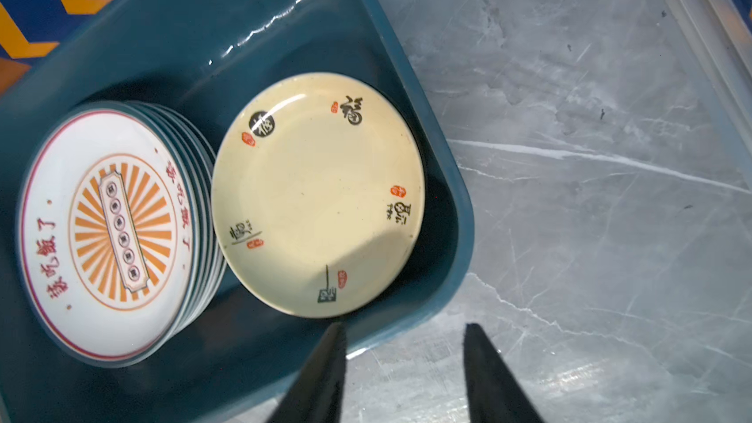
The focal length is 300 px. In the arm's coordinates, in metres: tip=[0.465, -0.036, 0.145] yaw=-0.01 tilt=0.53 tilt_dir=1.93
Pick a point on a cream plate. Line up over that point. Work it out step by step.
Cream plate: at (318, 193)
Going straight down, the gripper lands at: (437, 246)
Offset right in the picture ~ -0.085 m
Offset up in the picture ~ 0.037 m
Picture right, in the arm's axes = (cos(yaw), sin(yaw)) = (cos(-0.01), sin(-0.01)) = (1.000, -0.010)
Picture up, in the arm's axes = (-sin(yaw), cos(yaw)) = (0.010, 1.000)
Move = offset right * picture right + offset up * picture up = -0.085 * (1.000, -0.010) + 0.037 * (0.010, 1.000) = (-0.085, 0.038) m
Goal = tip + move = (0.465, -0.036) + (-0.085, 0.038) = (0.380, 0.002) m
Distance to move = sqrt((-0.085)**2 + 0.038**2) = 0.093 m
Lined up to begin with (within 0.02 m)? 0.093 >= 0.02, so no
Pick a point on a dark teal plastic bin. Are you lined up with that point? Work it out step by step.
Dark teal plastic bin: at (256, 7)
Going straight down, the gripper lands at: (437, 246)
Offset right in the picture ~ -0.138 m
Offset up in the picture ~ 0.173 m
Picture right, in the arm's axes = (cos(yaw), sin(yaw)) = (cos(-0.01), sin(-0.01)) = (1.000, -0.010)
Picture up, in the arm's axes = (-sin(yaw), cos(yaw)) = (0.010, 1.000)
Move = offset right * picture right + offset up * picture up = -0.138 * (1.000, -0.010) + 0.173 * (0.010, 1.000) = (-0.136, 0.174) m
Goal = tip + move = (0.465, -0.036) + (-0.136, 0.174) = (0.329, 0.138) m
Distance to move = sqrt((-0.136)**2 + 0.174**2) = 0.221 m
Lined up (within 0.02 m)? 0.221 >= 0.02, so no
